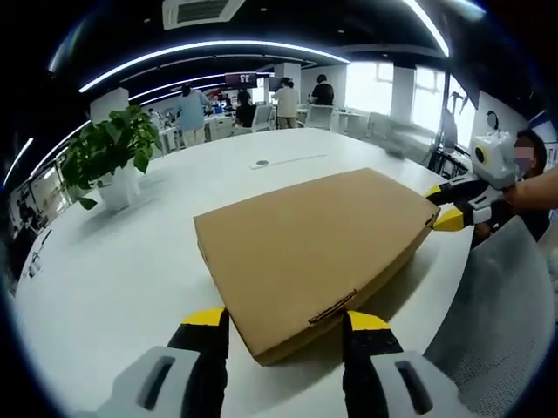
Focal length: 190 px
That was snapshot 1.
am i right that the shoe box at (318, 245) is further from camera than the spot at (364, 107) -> no
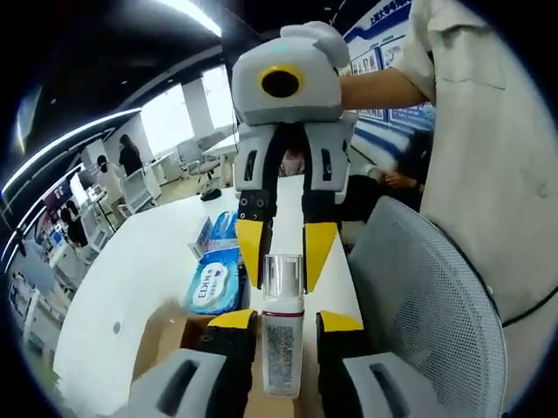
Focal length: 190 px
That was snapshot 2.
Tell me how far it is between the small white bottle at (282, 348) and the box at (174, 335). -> Around 0.227 meters, point to point.
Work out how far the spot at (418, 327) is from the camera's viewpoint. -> The spot at (418, 327) sits about 0.181 meters away.
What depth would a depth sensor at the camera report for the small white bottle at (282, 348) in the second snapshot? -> Approximately 0.102 meters.
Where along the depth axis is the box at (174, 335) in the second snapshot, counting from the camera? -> About 0.213 meters.
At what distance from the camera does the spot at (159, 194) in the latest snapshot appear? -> Maybe 3.378 meters.
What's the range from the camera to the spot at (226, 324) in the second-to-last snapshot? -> Roughly 0.094 meters.
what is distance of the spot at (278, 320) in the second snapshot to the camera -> I'd estimate 0.107 meters.
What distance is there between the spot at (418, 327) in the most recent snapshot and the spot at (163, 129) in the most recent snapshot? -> Looks like 5.494 meters.
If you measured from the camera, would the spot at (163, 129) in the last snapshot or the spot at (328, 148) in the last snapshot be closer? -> It's the spot at (328, 148) in the last snapshot.
